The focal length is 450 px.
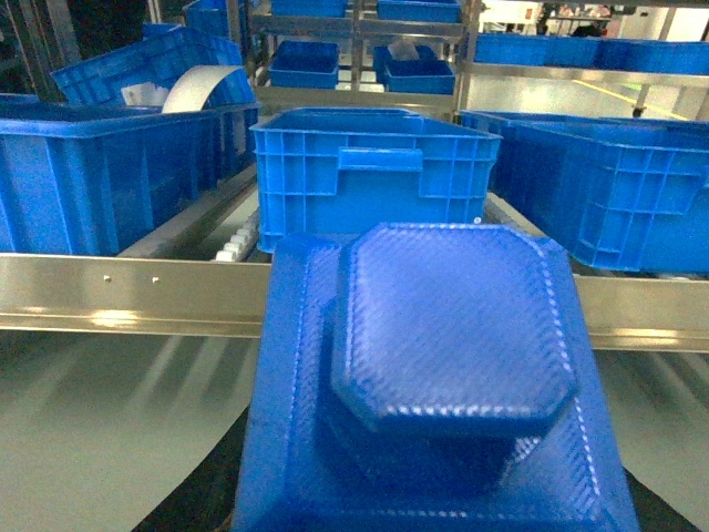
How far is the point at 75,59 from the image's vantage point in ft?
3.454

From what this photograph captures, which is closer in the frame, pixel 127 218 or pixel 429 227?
pixel 429 227

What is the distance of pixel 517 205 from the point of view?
2.814 ft

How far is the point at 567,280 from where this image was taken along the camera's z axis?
0.219 feet

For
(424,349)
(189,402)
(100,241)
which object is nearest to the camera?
(424,349)

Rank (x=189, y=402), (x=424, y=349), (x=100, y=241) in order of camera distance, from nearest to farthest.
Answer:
(x=424, y=349) → (x=100, y=241) → (x=189, y=402)

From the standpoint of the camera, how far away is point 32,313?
0.536m

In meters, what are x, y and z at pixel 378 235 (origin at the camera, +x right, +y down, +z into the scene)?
(0.002, -0.006, 0.069)

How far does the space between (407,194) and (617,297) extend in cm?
29.0

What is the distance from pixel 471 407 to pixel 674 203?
62.8 cm

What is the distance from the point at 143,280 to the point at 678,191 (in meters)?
0.656

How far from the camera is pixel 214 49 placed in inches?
40.44

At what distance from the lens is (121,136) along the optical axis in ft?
1.757

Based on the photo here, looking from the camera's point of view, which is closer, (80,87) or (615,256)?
(615,256)

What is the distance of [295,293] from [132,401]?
92.5cm

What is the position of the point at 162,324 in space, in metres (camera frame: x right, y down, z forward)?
(-0.251, 0.059, 0.550)

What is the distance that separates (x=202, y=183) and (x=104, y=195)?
348mm

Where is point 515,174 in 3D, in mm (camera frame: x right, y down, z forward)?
(296, -202, 882)

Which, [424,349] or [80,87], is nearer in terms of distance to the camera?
[424,349]

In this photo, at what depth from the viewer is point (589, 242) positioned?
1.951 ft

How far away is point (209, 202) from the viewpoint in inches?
30.71

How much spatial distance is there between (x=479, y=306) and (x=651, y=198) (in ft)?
1.970

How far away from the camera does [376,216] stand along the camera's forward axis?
58.4cm
